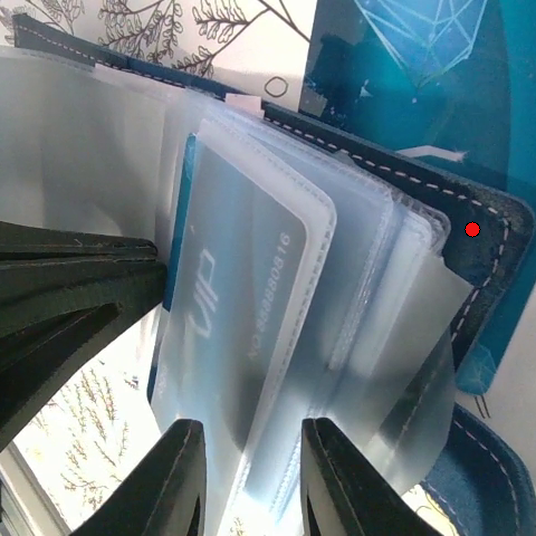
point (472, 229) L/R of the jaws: right
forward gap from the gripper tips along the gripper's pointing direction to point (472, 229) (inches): 0.2
